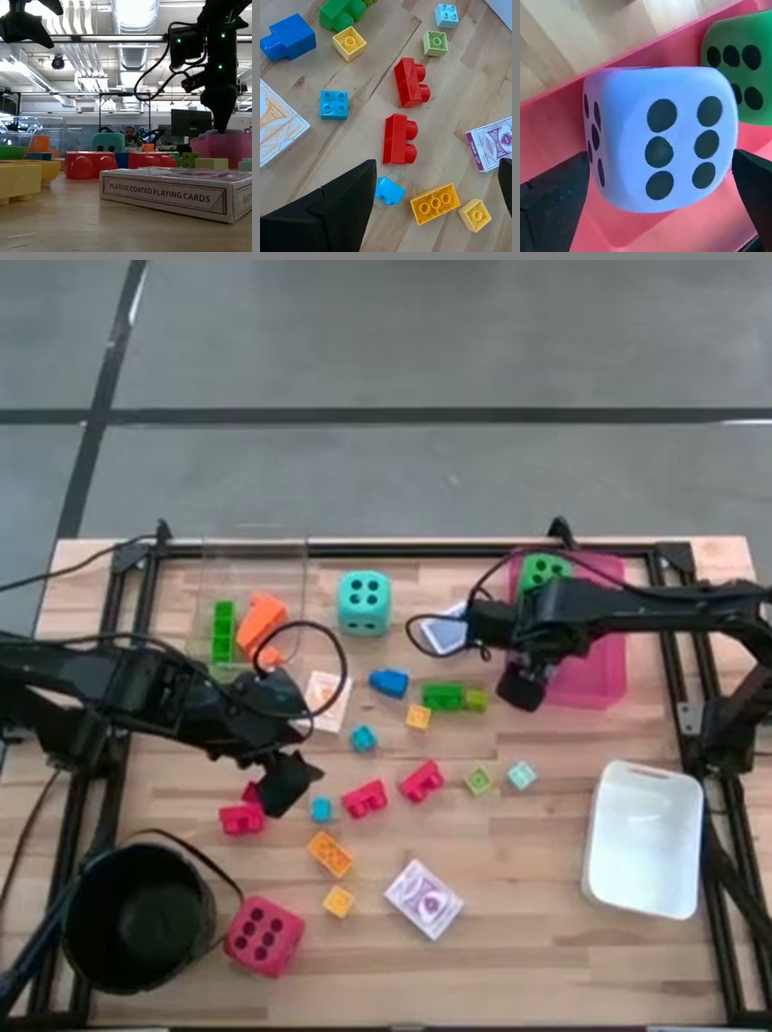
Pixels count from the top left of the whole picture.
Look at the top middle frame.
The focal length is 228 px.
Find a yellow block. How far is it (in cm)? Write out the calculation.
Position in the image: (434, 203)
Edges: (413, 212), (456, 194)
Size in the image = √((456 - 413)² + (212 - 194)²) = 47 px
Actual size ≈ 6.2 cm
Depth = focal length × actual size / size in the image = 228 × 6.2 / 47 = 30.1 cm
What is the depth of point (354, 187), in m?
0.078
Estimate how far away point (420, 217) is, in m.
0.286
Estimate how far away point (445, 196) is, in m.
0.305
